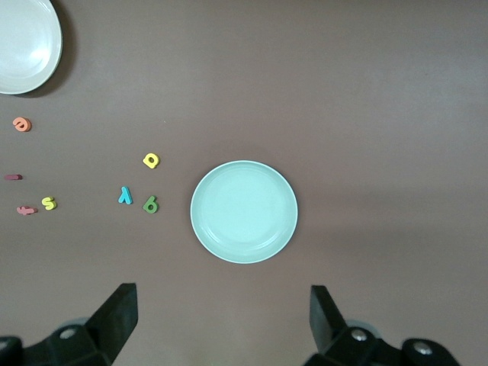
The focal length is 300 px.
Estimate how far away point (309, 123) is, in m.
0.534
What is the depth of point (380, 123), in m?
0.530
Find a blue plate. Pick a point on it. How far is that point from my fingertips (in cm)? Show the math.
Where the fingertips would meet: pixel (226, 291), depth ≈ 16.4 cm
Blue plate: pixel (245, 209), depth ≈ 56.6 cm
Forward = object depth − fingertip depth = 56.6 − 16.4 = 40.2 cm
Right of the fingertips ≈ 0.9 cm
Down from the fingertips ≈ -1.2 cm
Distance = √(forward² + right² + down²) = √(40.2² + 0.9² + (-1.2)²) = 40.2 cm
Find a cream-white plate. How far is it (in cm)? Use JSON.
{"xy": [31, 37], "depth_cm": 51.0}
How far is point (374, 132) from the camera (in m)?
0.534
